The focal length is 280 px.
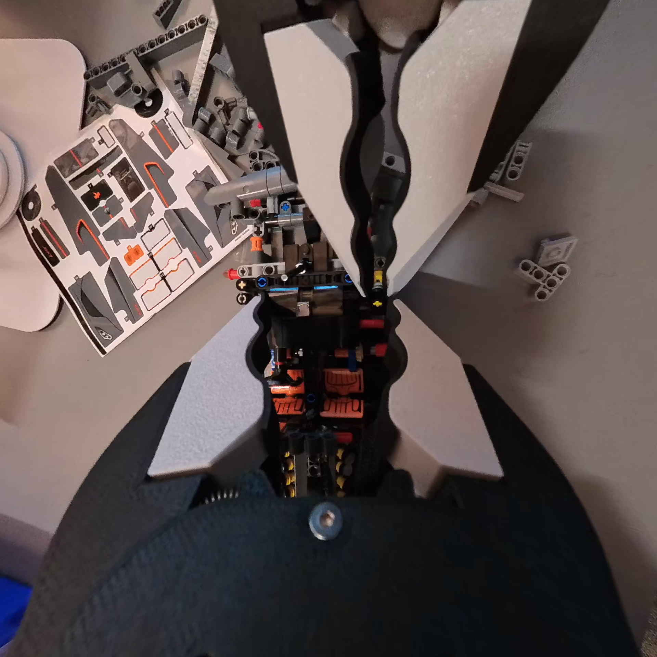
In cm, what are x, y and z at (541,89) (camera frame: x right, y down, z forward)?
(5.0, -5.6, 6.4)

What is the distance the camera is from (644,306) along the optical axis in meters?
0.15

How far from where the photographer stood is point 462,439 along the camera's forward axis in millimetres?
67

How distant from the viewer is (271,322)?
5.71 inches

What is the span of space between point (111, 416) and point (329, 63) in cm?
26.0

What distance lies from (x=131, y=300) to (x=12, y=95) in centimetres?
19.5

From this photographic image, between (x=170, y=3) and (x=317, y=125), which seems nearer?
(x=317, y=125)

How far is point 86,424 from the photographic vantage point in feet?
0.71

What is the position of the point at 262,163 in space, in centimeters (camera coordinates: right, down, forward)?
(-4.3, -10.8, 18.1)

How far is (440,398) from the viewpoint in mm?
78

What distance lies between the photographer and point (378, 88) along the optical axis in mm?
92

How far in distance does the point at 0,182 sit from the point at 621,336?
437 mm

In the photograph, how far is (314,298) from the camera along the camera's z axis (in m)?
0.14

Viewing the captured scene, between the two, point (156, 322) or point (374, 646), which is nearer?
point (374, 646)

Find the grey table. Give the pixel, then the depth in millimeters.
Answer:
(568,409), 158 millimeters

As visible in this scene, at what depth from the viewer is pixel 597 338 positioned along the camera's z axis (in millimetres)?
154

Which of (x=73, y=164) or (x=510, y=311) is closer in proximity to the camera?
(x=510, y=311)

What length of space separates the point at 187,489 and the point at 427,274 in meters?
0.16
